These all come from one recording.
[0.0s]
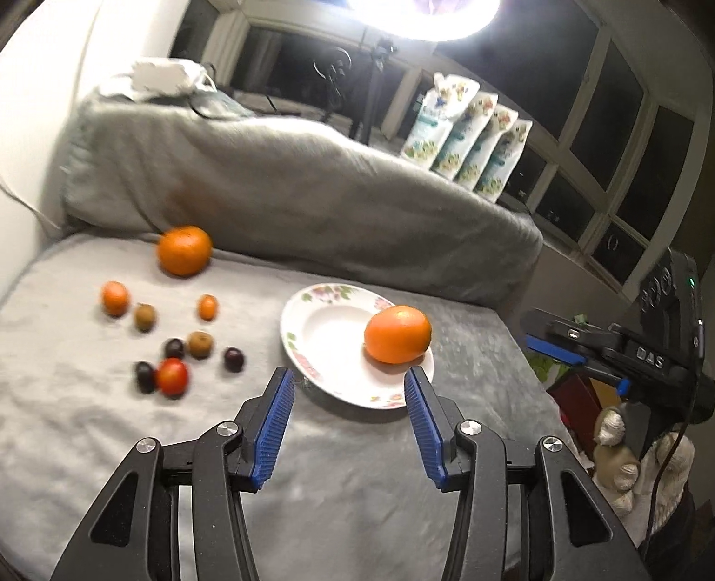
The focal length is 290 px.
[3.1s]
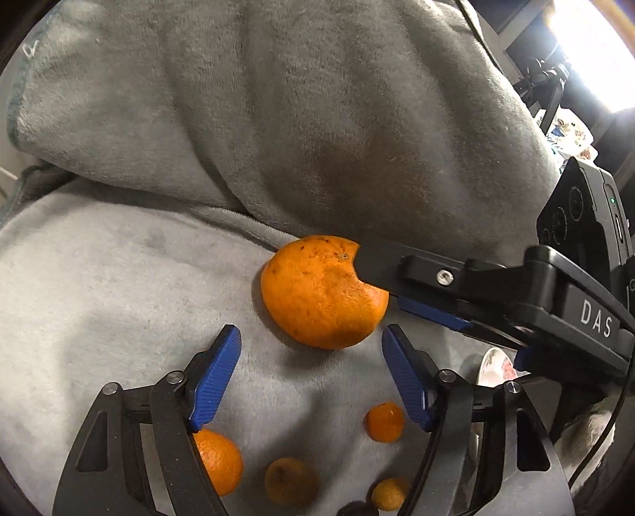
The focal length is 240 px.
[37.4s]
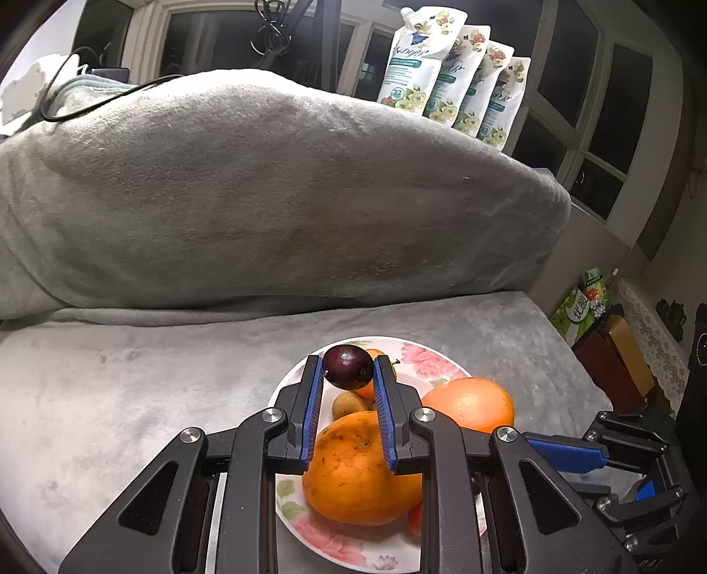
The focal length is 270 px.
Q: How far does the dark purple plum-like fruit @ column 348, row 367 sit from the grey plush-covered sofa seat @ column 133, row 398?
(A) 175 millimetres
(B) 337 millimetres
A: (A)
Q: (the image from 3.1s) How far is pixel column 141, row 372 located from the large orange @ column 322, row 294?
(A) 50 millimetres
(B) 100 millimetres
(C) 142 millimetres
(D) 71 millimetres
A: (B)
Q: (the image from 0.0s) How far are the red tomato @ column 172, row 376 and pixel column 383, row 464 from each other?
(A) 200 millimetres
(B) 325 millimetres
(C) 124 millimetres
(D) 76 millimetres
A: (A)
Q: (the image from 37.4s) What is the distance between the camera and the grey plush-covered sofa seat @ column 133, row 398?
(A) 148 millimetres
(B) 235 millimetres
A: (A)
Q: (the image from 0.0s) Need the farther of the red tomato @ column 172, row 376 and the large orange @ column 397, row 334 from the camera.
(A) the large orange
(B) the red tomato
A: (A)
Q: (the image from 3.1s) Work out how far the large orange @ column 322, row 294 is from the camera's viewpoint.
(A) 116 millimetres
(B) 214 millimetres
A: (A)
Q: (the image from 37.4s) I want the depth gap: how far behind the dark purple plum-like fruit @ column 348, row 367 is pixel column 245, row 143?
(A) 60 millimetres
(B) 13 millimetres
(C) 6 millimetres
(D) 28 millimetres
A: (D)
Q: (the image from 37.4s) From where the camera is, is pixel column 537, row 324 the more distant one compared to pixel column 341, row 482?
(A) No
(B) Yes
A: (B)
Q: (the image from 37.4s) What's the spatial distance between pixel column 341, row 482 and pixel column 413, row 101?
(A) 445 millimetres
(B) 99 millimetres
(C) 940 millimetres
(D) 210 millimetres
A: (A)
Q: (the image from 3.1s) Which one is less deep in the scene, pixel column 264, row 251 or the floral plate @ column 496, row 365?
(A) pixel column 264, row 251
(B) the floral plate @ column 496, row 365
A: (A)
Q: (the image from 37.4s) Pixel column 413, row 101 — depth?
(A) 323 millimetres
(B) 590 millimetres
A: (A)
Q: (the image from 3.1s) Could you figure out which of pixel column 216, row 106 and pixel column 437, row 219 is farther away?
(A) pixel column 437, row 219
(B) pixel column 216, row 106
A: (A)
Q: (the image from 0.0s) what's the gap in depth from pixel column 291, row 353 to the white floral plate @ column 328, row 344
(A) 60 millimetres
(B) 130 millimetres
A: (A)
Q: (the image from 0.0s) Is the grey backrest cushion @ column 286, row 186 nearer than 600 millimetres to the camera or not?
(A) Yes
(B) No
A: (A)
